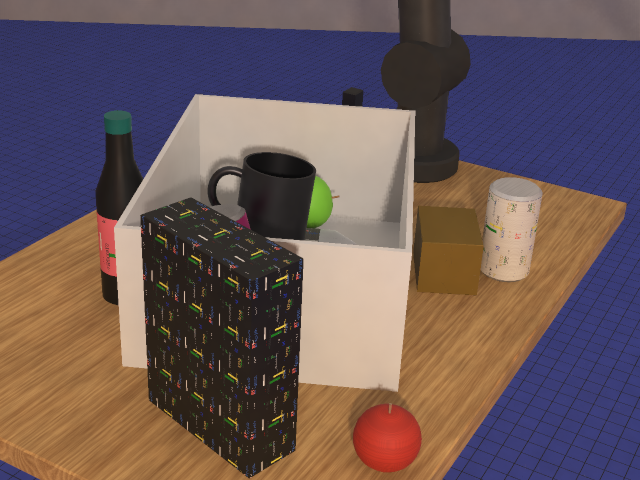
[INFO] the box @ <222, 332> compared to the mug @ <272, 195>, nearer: box
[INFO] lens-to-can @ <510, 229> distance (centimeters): 122.9
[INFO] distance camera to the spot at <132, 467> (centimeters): 93.0
